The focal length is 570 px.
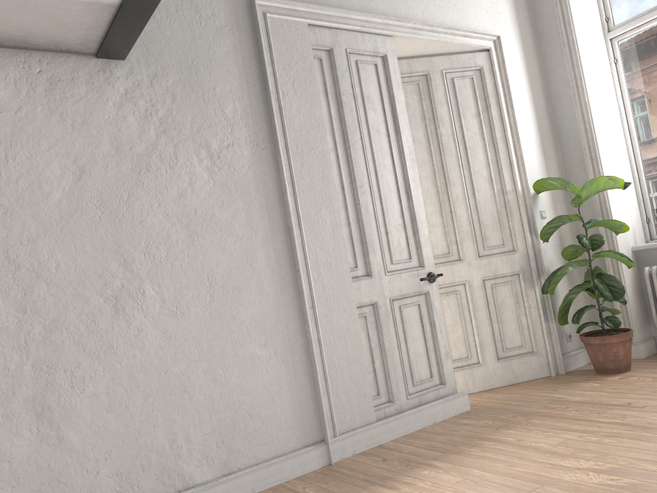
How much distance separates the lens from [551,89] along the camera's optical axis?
17.2 feet

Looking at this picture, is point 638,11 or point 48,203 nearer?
point 48,203

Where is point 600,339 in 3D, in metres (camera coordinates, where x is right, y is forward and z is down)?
(2.11, 4.41, 0.69)

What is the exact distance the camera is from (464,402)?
4088 mm

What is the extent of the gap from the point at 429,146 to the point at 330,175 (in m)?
1.33

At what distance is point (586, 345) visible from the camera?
4548 mm

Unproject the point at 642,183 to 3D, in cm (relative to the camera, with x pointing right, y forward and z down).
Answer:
(283, 513, -61)

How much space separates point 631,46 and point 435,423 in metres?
3.80

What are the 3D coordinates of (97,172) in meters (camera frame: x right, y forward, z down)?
(-1.19, 2.94, -0.40)

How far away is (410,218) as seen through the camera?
13.6 ft

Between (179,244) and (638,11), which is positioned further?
(638,11)

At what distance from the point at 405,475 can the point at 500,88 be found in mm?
3354

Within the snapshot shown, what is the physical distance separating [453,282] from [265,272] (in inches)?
74.0

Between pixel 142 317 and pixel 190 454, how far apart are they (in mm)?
768

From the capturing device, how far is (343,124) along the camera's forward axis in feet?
12.8

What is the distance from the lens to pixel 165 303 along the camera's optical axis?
3.03m

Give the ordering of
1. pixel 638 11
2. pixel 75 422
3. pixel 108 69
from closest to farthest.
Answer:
1. pixel 75 422
2. pixel 108 69
3. pixel 638 11

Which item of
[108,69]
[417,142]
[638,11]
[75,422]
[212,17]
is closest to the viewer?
[75,422]

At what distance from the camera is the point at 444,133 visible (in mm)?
4743

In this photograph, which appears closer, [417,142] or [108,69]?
[108,69]

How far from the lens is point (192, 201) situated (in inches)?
126

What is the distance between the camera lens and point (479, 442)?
11.0 ft

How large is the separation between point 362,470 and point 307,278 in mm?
1162
